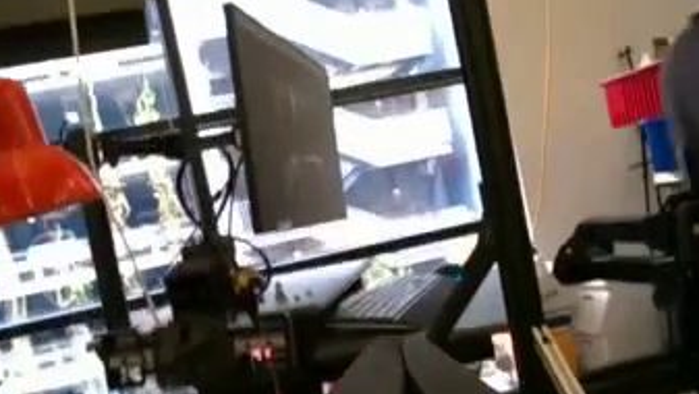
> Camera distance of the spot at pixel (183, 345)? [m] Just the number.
0.59
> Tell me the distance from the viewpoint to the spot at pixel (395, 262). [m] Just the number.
3.67
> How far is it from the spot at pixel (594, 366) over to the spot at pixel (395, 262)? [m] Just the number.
2.78
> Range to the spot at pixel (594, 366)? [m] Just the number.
0.89
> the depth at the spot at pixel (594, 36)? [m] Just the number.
3.52
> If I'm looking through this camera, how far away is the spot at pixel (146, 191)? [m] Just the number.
3.27
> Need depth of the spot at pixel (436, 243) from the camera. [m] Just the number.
3.74
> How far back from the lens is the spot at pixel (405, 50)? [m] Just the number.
3.73
